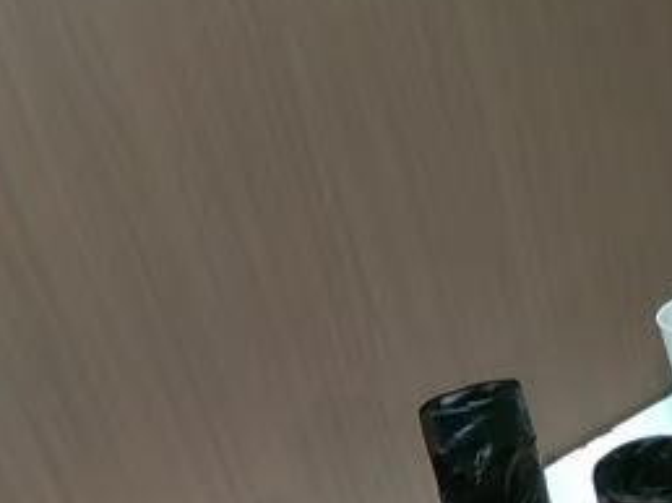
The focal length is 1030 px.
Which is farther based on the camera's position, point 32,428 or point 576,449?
point 576,449

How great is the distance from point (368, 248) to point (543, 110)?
0.489 feet

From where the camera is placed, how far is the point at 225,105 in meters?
0.564

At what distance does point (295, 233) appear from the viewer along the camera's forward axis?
590mm

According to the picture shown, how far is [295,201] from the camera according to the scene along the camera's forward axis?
1.930 feet

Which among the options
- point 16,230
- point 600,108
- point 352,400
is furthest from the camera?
point 600,108

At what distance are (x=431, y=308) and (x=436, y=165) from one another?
88 millimetres

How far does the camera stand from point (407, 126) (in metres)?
0.616

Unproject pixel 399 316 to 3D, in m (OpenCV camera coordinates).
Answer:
(0.039, 0.040, 0.627)

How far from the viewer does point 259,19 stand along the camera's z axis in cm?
56.9

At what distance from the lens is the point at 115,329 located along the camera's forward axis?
548 mm

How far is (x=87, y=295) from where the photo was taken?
1.769ft

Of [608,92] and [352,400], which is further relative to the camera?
[608,92]

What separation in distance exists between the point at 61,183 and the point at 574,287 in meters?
0.343

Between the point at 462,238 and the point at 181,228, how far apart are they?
182 millimetres

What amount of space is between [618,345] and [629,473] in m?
0.377

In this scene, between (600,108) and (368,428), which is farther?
(600,108)

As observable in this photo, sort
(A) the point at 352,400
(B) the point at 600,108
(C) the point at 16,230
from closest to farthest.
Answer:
(C) the point at 16,230, (A) the point at 352,400, (B) the point at 600,108

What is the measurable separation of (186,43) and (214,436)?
21.6cm

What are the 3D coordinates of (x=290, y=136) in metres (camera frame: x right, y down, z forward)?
(-0.026, -0.063, 0.583)

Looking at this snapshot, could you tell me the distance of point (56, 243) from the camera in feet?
1.736

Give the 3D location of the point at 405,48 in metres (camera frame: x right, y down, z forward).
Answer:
(0.040, -0.117, 0.610)

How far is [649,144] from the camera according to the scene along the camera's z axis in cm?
70.2
